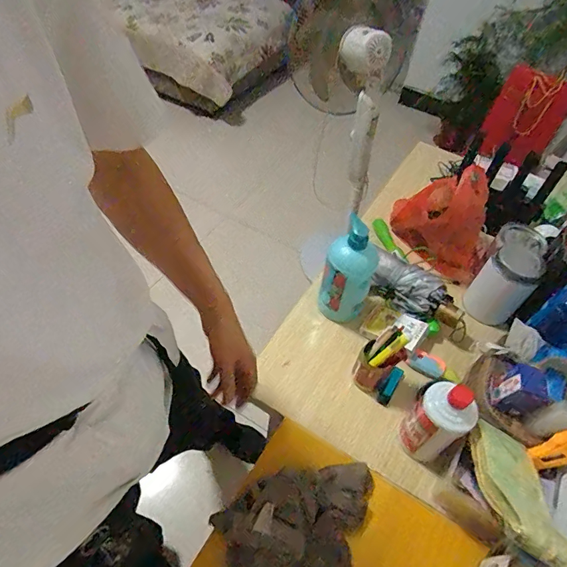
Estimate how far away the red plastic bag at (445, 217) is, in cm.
90.5
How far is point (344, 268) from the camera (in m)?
0.750
